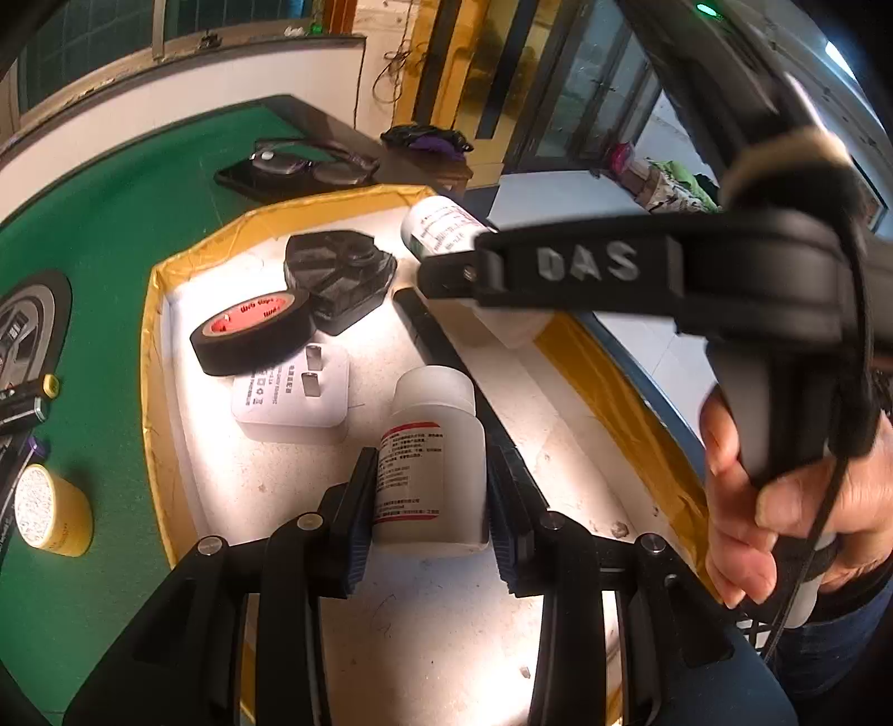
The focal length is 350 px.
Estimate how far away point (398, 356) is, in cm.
17.7
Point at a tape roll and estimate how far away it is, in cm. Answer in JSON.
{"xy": [262, 331], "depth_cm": 13.2}
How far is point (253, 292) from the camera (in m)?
0.170
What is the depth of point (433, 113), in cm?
114.5
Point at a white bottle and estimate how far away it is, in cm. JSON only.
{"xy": [432, 454], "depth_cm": 9.4}
